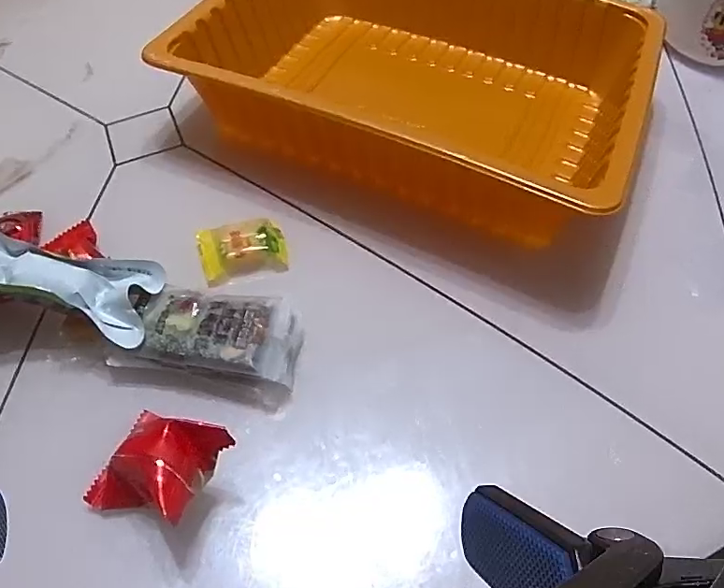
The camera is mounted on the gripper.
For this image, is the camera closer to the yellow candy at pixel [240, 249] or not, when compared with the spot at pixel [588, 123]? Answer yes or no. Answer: yes
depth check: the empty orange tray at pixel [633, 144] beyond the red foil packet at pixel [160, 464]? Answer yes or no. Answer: yes
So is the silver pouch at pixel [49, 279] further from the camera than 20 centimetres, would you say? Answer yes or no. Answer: yes
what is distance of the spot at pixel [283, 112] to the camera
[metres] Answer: 0.374 metres
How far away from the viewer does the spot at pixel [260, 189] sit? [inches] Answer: 15.7 inches
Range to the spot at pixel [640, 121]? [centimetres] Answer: 34.1 centimetres
